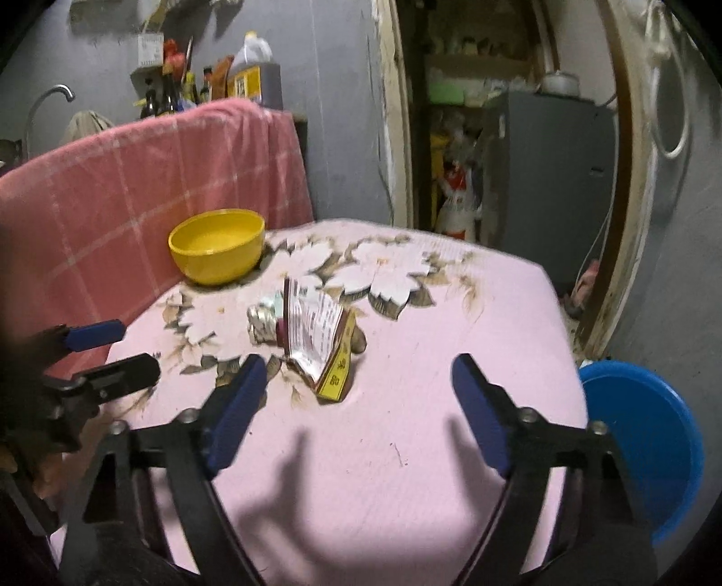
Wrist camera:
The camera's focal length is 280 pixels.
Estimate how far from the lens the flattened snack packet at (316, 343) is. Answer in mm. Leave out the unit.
176
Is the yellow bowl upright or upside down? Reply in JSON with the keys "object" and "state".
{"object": "yellow bowl", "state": "upright"}
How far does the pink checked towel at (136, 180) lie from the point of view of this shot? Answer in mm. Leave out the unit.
248
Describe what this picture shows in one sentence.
A gripper's open jaws face a table with a pink floral covering, on which there are some crumpled wrappers and a yellow bowl, with a doorway and a grey wall behind.
